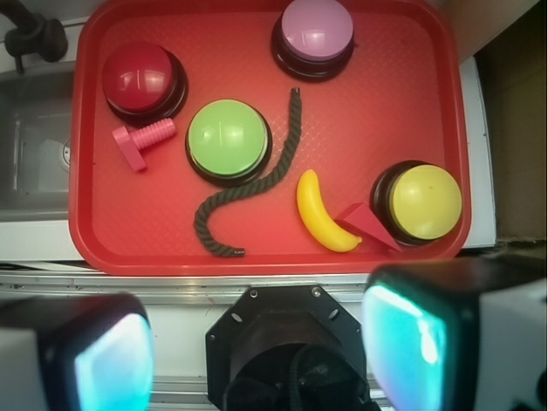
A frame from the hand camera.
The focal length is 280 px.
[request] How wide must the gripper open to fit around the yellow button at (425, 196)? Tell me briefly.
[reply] Around 2.7 inches across.
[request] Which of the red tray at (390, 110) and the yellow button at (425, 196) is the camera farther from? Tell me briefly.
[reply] That's the red tray.
